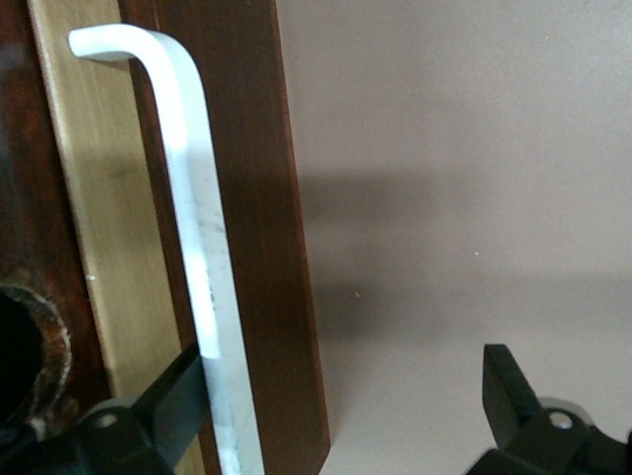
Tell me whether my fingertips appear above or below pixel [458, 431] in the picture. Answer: Above
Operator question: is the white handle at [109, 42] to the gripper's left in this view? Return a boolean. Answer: True
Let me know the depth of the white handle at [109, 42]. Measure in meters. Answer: 0.125
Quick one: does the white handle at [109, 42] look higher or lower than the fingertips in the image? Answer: Higher
